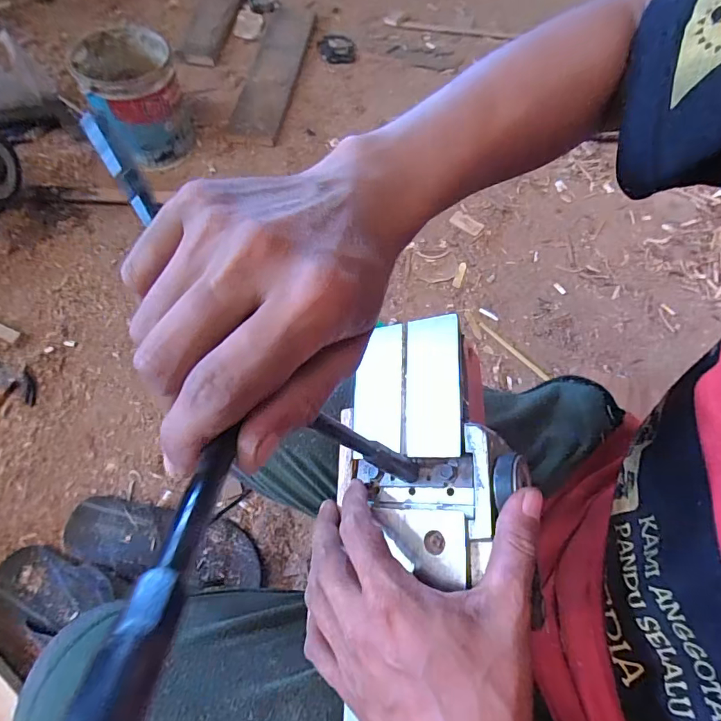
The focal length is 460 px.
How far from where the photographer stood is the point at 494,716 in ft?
0.631

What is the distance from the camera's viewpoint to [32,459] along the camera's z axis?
711 mm

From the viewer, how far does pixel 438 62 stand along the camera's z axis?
1.309 meters

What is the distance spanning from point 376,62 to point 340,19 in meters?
0.258

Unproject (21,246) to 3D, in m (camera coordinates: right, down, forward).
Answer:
(-0.681, -0.229, 0.918)

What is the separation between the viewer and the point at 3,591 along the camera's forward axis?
61.5cm

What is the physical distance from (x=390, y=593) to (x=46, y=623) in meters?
0.605

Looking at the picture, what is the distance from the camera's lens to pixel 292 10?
139.0 cm

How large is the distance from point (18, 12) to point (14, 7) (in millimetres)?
36

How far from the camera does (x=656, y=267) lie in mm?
964

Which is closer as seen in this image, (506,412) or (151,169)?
(506,412)

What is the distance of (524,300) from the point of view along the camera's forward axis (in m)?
0.896

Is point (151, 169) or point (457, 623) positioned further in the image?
point (151, 169)

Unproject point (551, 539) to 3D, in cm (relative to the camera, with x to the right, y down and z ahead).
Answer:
(14.7, 13.7, 35.1)

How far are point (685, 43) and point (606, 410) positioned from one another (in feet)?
0.856

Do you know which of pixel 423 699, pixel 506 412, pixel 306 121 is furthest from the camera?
pixel 306 121

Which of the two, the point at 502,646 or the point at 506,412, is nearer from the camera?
the point at 502,646

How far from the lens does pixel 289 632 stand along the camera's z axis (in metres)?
0.312

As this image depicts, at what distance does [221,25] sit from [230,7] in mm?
79

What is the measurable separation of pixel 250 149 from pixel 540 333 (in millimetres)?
769

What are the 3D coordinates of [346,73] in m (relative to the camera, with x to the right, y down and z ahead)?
(-0.038, -0.775, 1.237)

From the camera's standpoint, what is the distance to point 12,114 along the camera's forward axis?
1.020 metres

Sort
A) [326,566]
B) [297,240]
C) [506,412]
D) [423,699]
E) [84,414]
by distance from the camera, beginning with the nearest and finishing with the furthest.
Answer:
[297,240] → [423,699] → [326,566] → [506,412] → [84,414]
